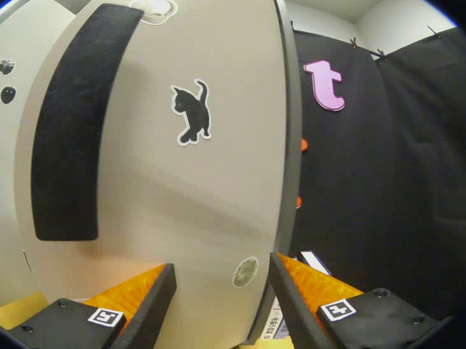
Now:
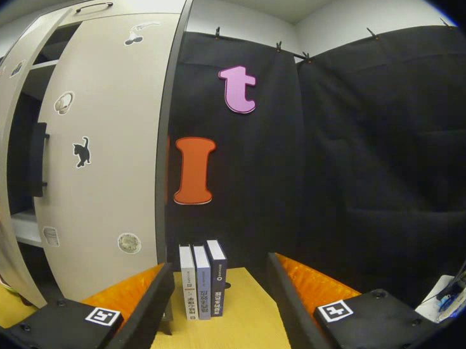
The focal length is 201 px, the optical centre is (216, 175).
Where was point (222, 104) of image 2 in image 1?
[312, 99]
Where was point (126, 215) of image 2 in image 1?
[247, 227]
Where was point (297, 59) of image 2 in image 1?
[373, 57]
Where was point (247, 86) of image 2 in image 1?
[334, 82]
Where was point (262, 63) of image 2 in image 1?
[343, 58]
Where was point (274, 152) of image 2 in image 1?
[367, 154]
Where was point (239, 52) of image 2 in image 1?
[319, 46]
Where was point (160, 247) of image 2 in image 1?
hidden
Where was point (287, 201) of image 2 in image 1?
[376, 211]
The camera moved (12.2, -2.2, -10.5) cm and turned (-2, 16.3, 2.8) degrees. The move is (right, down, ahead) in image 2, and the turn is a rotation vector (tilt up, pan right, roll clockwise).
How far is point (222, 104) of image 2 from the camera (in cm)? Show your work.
Match in image 1: (312, 99)
Lens distortion: too large to triangulate
Depth: about 82.1 cm
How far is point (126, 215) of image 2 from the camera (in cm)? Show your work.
Match in image 1: (247, 227)
Lens distortion: too large to triangulate
Depth: about 29.4 cm
